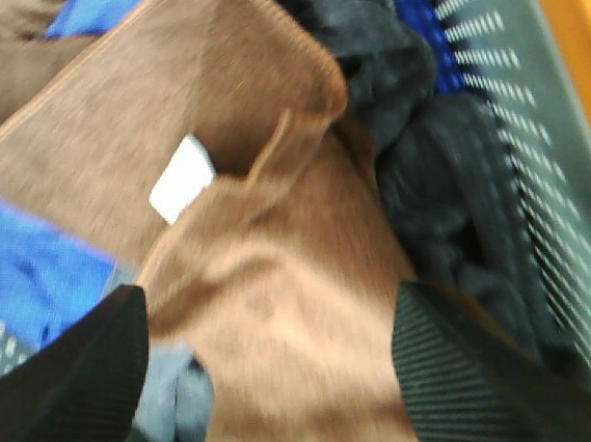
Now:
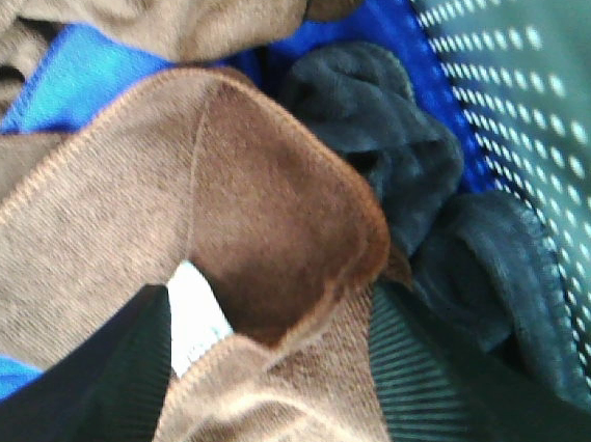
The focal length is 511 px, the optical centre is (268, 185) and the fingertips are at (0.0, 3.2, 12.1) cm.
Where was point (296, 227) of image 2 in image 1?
[278, 105]
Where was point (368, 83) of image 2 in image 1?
out of view
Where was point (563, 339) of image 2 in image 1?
[515, 226]
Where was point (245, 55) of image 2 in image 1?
out of view
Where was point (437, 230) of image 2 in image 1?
[408, 127]
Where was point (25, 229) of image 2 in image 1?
[60, 114]
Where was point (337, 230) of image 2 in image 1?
[310, 105]
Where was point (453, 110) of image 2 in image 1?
[432, 27]
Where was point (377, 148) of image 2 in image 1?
[360, 53]
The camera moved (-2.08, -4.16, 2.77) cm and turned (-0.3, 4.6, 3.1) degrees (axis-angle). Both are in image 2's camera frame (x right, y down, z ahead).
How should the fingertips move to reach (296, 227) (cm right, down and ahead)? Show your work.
In image 1: (278, 105)
Lens distortion: small
Without the rotation = (278, 105) rotated by (0.3, -4.6, -3.1) degrees = (233, 103)
Parallax in y = 103 - 227 = -124 px
Pixels from centre = 103 - 185 = -82 px
Depth = (focal length * move down - pixels from centre * move ahead) / parallax = (511 * (-4.16) - (-82) * 2.77) / (-124) = (-2125.76 - (-227.14)) / (-124) = -1898.62 / (-124) = 15.3 cm
Right of the camera = (x - centre x) * depth / focal length = (296 - 268) * 15.3 / 511 = 0.8 cm
Down from the camera = (y - centre y) * depth / focal length = (227 - 185) * 15.3 / 511 = 1.3 cm
Offset = (right, down, depth) - fingertips = (0.8, 1.3, 15.3) - (0.0, 3.2, 12.1) = (0.8, -1.9, 3.2) cm
If I closed now, would that point be between the fingertips? no
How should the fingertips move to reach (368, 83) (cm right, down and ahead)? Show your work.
In image 1: out of view, so can't triangulate
Depth: about 17.4 cm
Right of the camera = (x - centre x) * depth / focal length = (368 - 268) * 17.4 / 511 = 3.4 cm
Down from the camera = (y - centre y) * depth / focal length = (83 - 185) * 17.4 / 511 = -3.5 cm
Offset = (right, down, depth) - fingertips = (3.4, -3.5, 17.4) - (0.0, 3.2, 12.1) = (3.4, -6.7, 5.3) cm
If I closed now, would that point be between the fingertips? no
